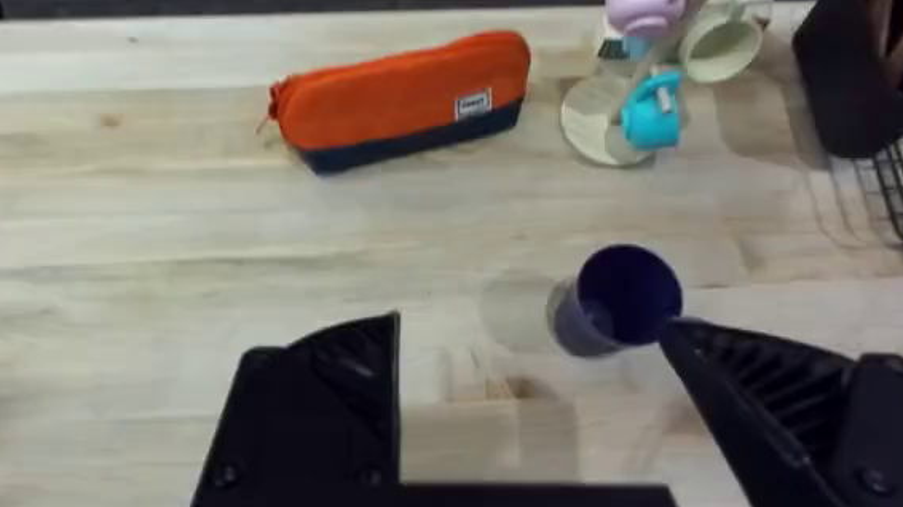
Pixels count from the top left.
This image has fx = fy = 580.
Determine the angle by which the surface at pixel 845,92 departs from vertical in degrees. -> 7
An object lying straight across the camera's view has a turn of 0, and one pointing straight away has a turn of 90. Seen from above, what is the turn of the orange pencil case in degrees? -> 15
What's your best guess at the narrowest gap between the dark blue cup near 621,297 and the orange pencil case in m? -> 0.167
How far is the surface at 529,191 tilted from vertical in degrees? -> 90
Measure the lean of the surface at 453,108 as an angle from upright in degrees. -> 23
